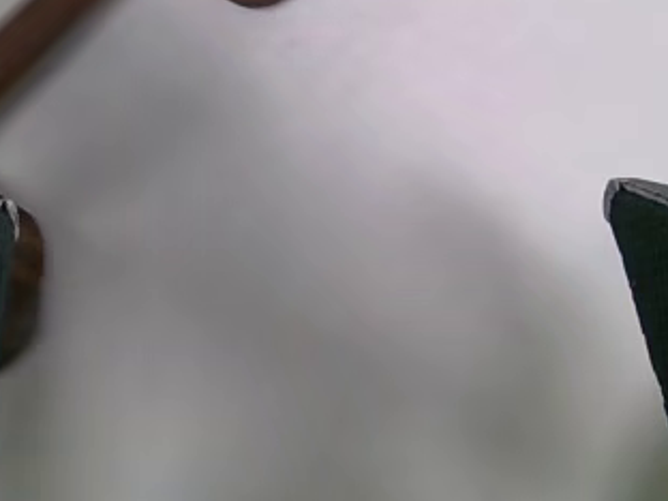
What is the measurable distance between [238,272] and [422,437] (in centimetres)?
4.0

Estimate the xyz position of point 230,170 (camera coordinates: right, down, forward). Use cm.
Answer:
(-1.9, -1.5, 15.6)

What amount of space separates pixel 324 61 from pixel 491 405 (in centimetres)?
7.7

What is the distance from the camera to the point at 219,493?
12.8cm

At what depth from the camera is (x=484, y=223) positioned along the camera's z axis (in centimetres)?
16.7

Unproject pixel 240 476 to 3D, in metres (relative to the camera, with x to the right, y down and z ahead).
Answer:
(-0.014, 0.034, 0.130)

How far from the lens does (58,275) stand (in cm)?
13.5

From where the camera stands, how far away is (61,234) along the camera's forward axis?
13.8 centimetres

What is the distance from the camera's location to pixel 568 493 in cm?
14.5

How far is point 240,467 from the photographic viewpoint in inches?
5.15

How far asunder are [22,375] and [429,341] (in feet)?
0.22

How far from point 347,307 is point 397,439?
0.077 ft

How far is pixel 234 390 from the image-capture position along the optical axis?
0.447ft

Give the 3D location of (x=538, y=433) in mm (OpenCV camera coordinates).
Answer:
(33, 30, 148)

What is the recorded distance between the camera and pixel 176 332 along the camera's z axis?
0.14 meters

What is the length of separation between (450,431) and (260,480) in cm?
3.3

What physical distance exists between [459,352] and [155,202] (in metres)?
0.06

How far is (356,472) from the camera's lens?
0.14m
